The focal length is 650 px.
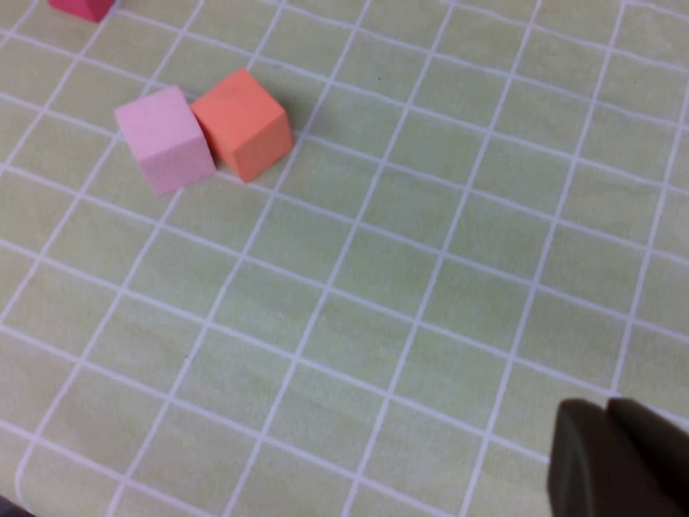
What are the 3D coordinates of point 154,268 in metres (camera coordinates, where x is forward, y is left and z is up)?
(0.333, 0.096, 0.002)

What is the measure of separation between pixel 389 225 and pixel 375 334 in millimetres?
60

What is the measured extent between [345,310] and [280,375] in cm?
4.5

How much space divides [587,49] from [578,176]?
8.6 centimetres

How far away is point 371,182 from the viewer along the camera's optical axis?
13.86 inches

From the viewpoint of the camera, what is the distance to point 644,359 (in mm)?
314

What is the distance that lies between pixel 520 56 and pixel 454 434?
222 mm

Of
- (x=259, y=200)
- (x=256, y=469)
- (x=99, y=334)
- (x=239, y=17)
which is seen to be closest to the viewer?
(x=256, y=469)

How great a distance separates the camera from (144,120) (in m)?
0.33

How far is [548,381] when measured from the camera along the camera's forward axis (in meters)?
0.31

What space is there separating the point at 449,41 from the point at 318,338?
0.20 meters

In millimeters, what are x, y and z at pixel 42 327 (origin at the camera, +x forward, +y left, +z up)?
(322, 147, -27)

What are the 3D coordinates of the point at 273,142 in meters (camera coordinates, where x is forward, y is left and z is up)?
(0.340, 0.036, 0.068)

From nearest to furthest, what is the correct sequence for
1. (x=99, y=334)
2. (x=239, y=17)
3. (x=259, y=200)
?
(x=99, y=334), (x=259, y=200), (x=239, y=17)

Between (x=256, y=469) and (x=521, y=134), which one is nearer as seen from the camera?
(x=256, y=469)

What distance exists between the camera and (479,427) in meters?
0.30

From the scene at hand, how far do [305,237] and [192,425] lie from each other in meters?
0.11

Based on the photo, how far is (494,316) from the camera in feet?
1.06

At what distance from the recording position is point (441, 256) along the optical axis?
335mm

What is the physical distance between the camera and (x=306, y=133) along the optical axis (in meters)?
0.36

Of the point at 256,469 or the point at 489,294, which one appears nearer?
the point at 256,469

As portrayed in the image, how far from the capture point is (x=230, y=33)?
0.39 metres

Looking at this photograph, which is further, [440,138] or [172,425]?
[440,138]
